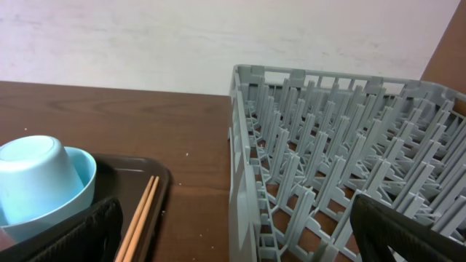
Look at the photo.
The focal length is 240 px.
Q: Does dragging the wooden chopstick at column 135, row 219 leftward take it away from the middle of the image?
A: yes
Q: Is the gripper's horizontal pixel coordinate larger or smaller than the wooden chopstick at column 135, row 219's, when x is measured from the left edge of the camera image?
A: larger
